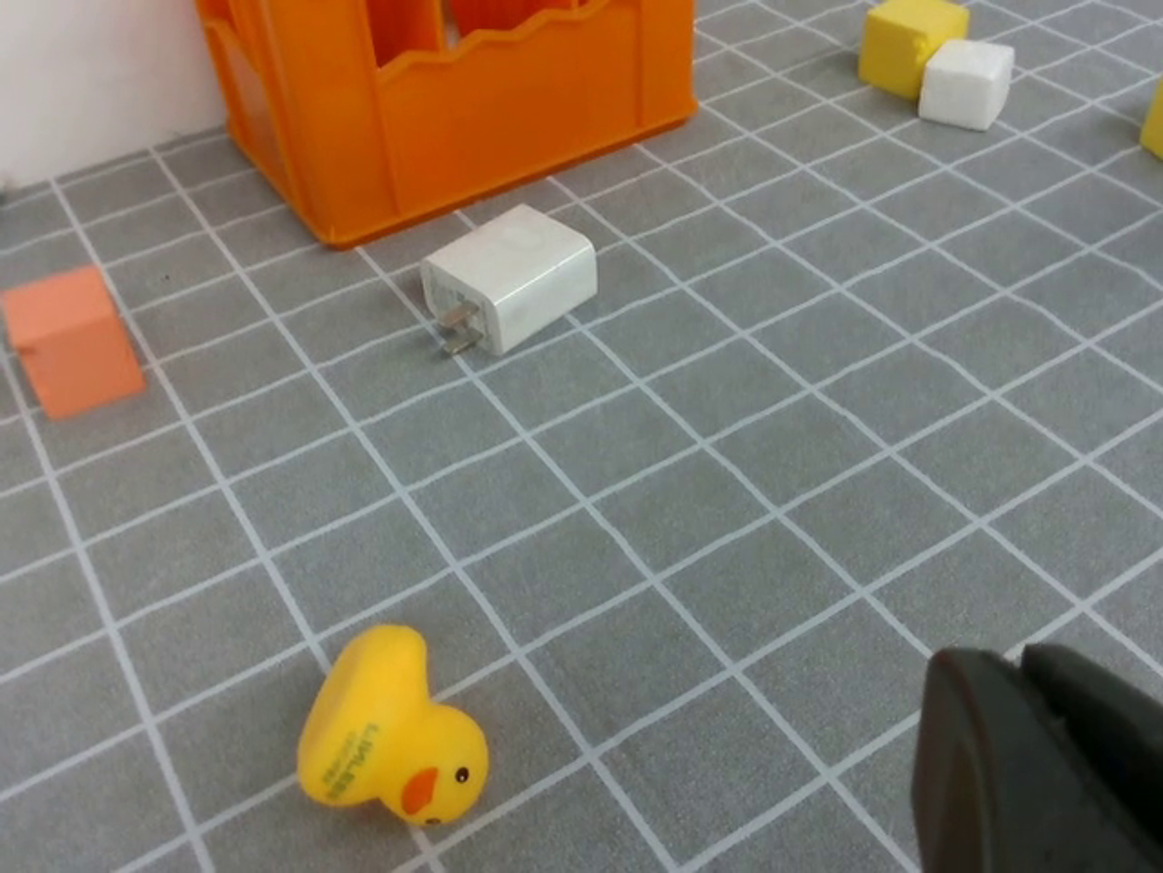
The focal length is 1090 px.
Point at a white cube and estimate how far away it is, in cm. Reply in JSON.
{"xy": [967, 73], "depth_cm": 51.3}
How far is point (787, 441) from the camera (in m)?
0.38
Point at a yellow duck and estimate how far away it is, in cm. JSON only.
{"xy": [377, 737], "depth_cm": 26.1}
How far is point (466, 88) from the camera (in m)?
0.47
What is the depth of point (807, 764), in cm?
29.3
